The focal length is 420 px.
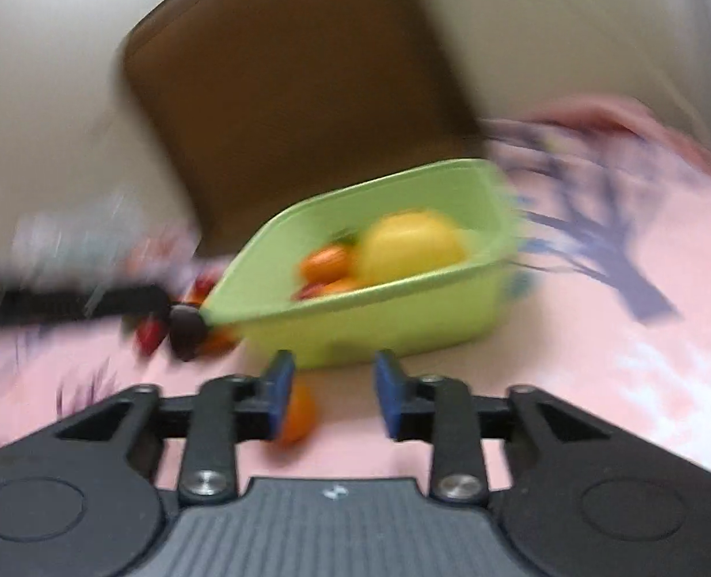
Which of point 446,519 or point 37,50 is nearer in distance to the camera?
point 446,519

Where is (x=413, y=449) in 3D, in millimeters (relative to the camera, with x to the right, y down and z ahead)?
(24, 67, 170)

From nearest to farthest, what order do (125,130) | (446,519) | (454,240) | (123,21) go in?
1. (446,519)
2. (454,240)
3. (123,21)
4. (125,130)

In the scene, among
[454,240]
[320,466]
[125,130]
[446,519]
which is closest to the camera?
[446,519]

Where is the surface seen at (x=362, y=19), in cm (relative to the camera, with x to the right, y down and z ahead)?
(1.0, -26.6, 36.7)

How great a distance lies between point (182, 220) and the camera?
571mm

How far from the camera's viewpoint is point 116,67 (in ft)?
1.484

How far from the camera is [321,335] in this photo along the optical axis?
0.675 feet

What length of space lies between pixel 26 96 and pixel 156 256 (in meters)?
0.384

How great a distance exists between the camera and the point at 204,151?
0.491 metres

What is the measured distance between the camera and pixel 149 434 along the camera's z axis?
75mm

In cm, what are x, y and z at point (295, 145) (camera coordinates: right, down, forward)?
(-6.6, -15.9, 45.7)

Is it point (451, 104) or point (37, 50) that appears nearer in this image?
point (451, 104)

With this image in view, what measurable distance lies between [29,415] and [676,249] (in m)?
0.513

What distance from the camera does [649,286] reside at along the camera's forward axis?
18.8cm

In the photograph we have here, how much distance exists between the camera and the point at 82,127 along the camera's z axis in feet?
1.695

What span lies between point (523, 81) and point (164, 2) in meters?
0.426

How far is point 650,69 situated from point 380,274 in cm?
40.4

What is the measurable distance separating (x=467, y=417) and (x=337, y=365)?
0.493 feet

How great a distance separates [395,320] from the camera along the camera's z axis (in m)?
0.196

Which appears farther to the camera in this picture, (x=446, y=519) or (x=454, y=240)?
(x=454, y=240)

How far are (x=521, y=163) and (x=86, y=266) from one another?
0.556 metres

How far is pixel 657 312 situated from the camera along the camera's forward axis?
6.79 inches
